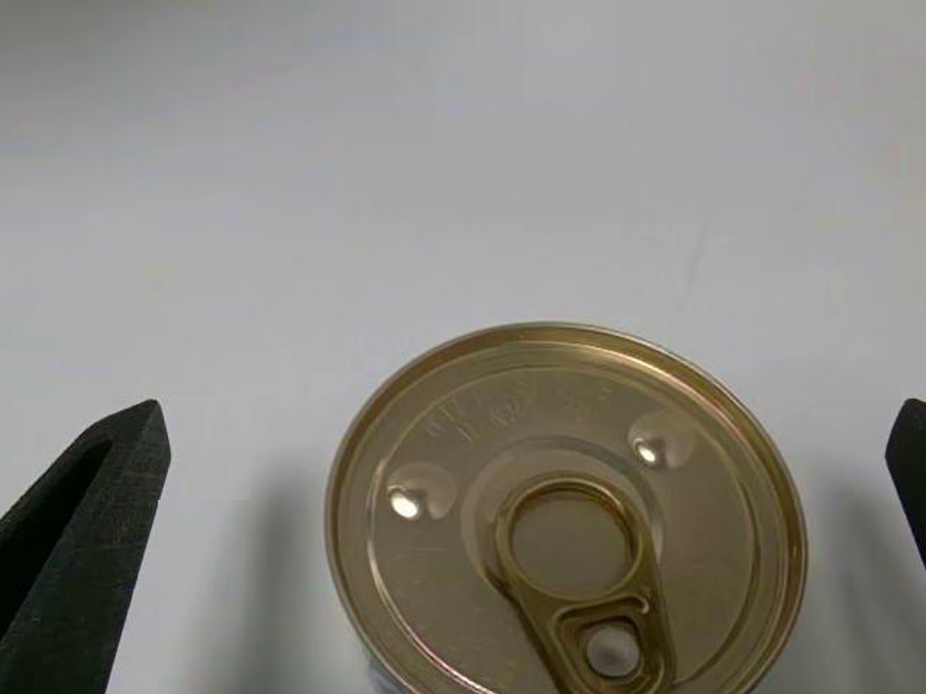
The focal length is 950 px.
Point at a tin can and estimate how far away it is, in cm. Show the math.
Pixel: (568, 549)
Opposite edges: (354, 622), (783, 464)
Size in pixels = sqrt((783 - 354)^2 + (622 - 464)^2) = 457 px
Physical size: about 6.8 cm
Distance = focal length * physical size / size in pixels = 950 * 6.8 / 457 = 14.1 cm
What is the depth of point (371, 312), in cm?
20.6
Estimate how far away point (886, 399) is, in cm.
19.9
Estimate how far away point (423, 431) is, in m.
0.138
